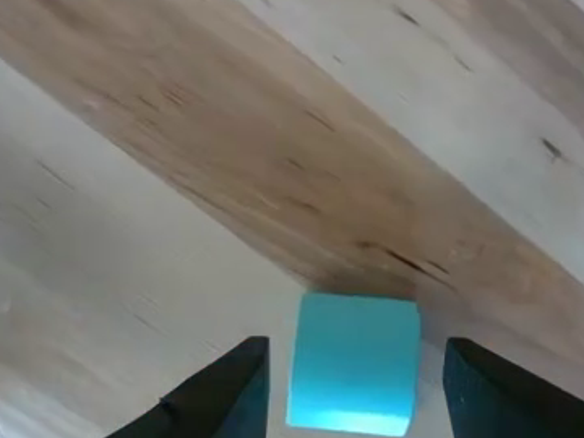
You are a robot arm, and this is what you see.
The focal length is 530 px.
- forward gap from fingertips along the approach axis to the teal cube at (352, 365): 1 cm
